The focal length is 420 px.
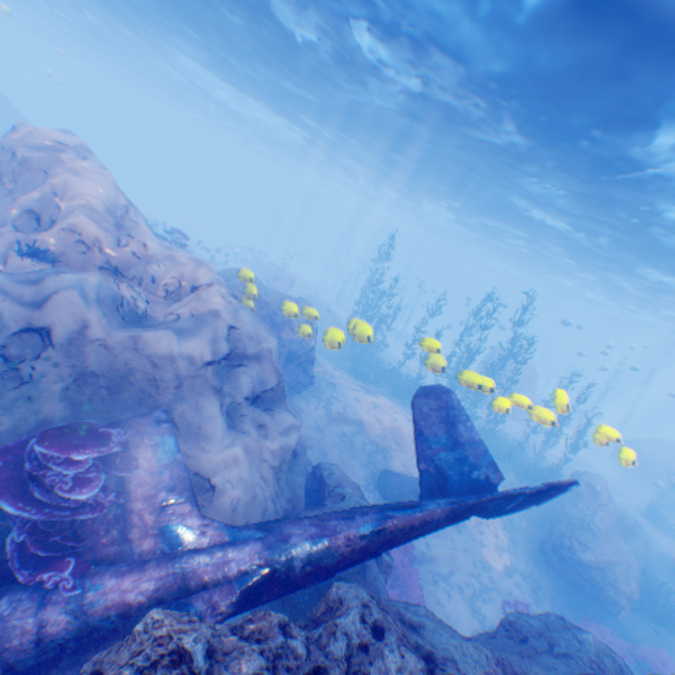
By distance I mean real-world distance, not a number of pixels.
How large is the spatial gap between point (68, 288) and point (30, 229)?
3924 mm

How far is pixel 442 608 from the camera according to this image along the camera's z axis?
1182 centimetres

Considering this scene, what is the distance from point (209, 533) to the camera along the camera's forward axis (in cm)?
556

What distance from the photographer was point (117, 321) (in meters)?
7.85

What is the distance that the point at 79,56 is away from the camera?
52444 mm

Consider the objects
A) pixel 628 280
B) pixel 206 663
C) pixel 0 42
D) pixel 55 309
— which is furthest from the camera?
pixel 0 42

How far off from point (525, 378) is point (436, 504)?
95.7 feet

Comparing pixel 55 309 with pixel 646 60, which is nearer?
pixel 55 309

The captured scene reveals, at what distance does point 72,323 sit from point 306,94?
2188 cm

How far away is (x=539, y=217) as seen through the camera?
26145 millimetres

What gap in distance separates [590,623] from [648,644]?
2418 mm

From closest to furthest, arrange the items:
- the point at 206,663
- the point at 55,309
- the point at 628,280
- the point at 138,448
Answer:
the point at 206,663, the point at 138,448, the point at 55,309, the point at 628,280

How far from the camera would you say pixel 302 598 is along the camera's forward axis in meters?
6.24

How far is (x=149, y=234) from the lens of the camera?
10923 mm

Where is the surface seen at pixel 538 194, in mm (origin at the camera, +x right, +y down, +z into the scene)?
(10300, -7241, 22180)

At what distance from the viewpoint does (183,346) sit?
7991mm

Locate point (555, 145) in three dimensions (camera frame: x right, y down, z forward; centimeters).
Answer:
(807, -702, 1617)

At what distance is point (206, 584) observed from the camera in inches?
204

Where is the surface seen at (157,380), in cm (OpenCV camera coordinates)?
(-329, 81, 760)

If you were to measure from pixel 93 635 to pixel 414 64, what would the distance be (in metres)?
17.7

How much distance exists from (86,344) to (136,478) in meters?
2.85

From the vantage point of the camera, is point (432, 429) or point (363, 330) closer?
point (432, 429)

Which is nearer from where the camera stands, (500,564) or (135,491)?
(135,491)
